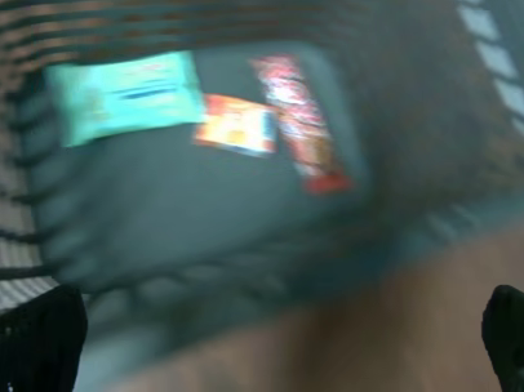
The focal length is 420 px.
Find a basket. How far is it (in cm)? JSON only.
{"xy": [163, 218], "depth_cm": 41.5}
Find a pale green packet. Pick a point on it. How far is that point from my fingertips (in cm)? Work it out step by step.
Where the fingertips would meet: at (277, 308), depth ~ 9.5 cm
Pale green packet: at (140, 94), depth ~ 43.0 cm
Ahead = object depth - fingertip depth = 43.0 - 9.5 = 33.5 cm
Right of the fingertips ~ -14.5 cm
Down from the fingertips ~ -10.1 cm
Total distance = sqrt(ahead**2 + right**2 + down**2) = sqrt(33.5**2 + (-14.5)**2 + (-10.1)**2) = 37.9 cm
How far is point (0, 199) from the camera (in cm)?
30.4
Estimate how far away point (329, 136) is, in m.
0.497
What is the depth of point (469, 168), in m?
0.364
